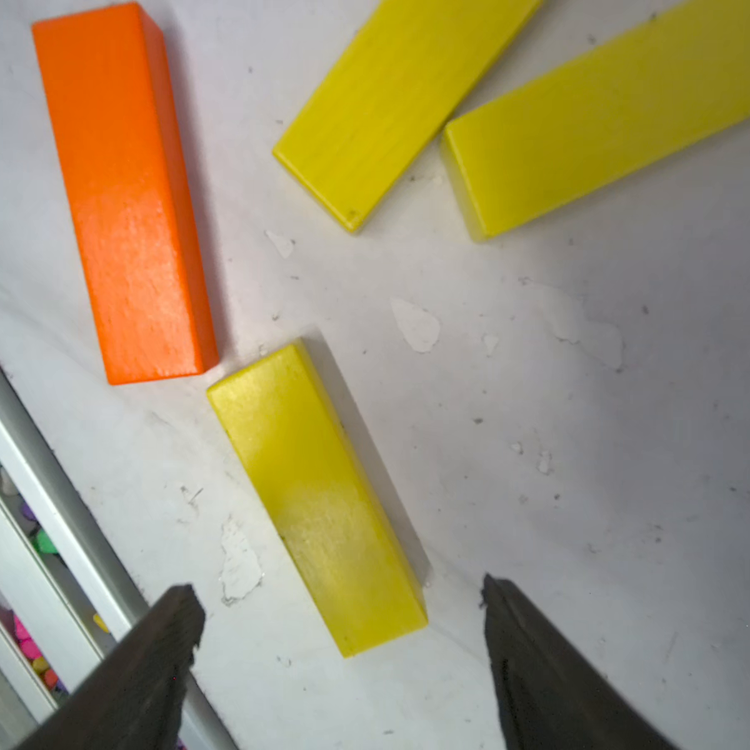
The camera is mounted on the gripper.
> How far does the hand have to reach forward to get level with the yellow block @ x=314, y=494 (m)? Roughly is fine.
0.03 metres
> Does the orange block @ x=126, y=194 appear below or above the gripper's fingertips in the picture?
above
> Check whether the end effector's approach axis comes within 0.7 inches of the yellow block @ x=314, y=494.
yes
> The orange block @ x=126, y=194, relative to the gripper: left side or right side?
left
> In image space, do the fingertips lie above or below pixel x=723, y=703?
above
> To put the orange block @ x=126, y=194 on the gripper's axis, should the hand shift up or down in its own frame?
up
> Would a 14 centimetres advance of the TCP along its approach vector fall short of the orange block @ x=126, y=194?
no
